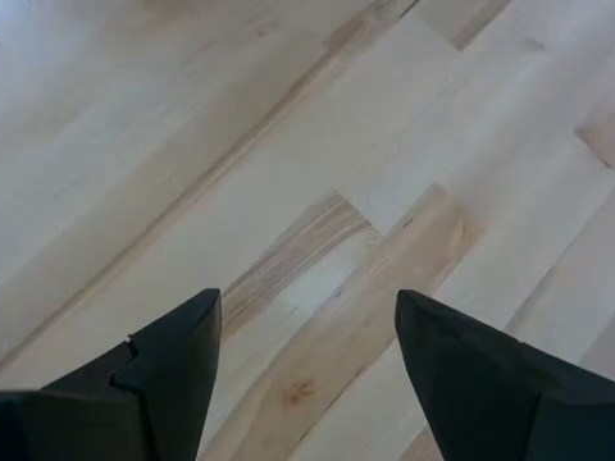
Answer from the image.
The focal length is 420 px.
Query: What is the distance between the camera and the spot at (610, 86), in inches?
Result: Approximately 11.9 inches
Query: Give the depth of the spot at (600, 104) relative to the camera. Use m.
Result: Approximately 0.299 meters
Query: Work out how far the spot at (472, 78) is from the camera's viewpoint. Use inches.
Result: Approximately 11.0 inches
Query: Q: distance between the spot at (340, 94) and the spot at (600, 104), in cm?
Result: Approximately 18.5 centimeters
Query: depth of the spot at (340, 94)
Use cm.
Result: Approximately 25.7 centimeters
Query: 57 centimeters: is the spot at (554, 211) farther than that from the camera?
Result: No
